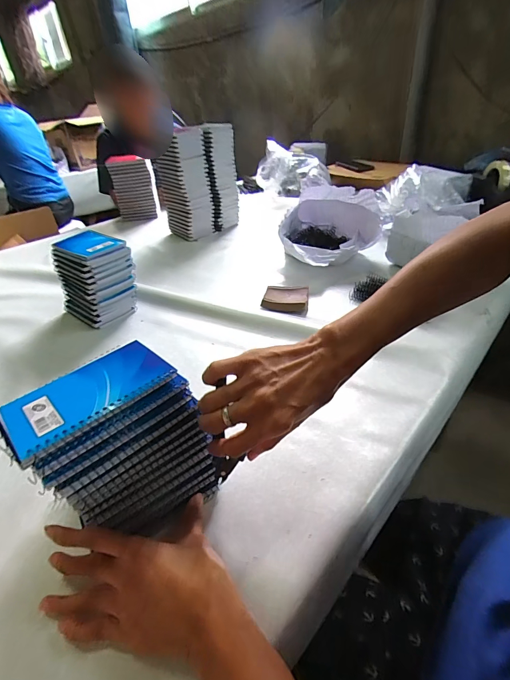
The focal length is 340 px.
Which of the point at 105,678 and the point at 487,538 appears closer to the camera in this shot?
the point at 105,678

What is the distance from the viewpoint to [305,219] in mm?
955

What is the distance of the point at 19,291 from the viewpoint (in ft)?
2.75

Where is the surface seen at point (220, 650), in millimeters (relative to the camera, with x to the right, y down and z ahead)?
(-23, 202, 222)

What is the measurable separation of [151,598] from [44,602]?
11.6cm

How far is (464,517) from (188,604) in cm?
42.0

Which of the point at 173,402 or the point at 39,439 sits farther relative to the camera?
the point at 173,402

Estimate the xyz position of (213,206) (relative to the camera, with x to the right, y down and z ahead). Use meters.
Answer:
(-0.132, -0.426, 1.081)

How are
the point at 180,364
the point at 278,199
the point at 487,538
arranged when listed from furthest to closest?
the point at 278,199 → the point at 180,364 → the point at 487,538

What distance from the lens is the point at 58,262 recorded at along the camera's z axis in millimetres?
681

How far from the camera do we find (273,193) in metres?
1.40

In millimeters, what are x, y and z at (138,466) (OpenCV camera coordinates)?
(-104, 113, 304)

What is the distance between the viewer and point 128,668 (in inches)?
10.10

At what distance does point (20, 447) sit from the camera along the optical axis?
25.2cm

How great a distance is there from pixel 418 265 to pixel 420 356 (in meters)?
0.23

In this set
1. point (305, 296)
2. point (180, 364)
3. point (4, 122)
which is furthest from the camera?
point (4, 122)

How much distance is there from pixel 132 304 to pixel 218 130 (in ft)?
2.02

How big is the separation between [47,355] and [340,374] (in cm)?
55.4

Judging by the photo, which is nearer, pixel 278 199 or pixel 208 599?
pixel 208 599

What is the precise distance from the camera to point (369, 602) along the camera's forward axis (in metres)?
0.41

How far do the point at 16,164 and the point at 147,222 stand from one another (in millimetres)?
1191

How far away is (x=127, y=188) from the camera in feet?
4.14

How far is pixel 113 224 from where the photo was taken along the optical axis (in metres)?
1.38
